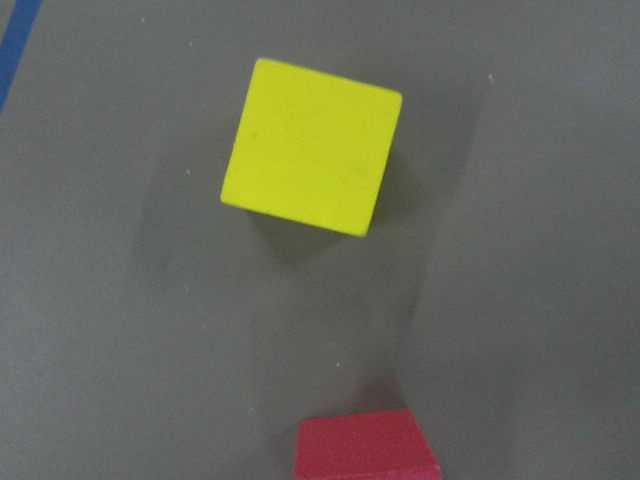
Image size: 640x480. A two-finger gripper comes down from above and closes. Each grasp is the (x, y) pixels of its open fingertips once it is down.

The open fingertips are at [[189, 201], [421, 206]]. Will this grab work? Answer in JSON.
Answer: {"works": true}

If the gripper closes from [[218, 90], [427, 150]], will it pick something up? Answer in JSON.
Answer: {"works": true}

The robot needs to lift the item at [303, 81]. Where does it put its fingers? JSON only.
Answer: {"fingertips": [[221, 137], [403, 183]]}

